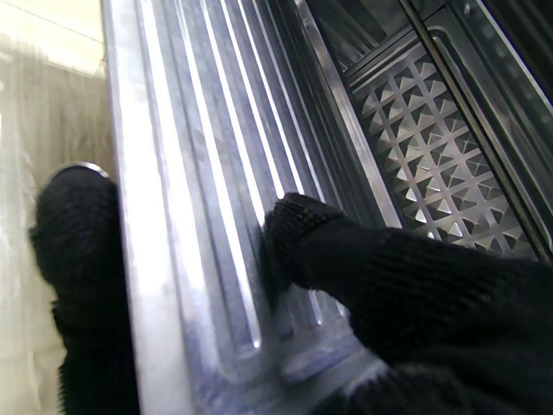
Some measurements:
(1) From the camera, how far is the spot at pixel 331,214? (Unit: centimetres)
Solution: 8.2 cm.
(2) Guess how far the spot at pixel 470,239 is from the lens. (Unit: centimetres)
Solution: 23.8 cm.
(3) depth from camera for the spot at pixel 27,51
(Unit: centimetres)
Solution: 17.2 cm.
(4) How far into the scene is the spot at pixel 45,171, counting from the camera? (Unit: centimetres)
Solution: 15.4 cm.
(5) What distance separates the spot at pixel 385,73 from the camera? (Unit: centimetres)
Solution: 28.7 cm.
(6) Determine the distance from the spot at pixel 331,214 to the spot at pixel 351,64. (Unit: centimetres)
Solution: 25.8 cm.
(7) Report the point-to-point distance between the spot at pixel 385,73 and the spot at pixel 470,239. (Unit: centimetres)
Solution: 16.7 cm.
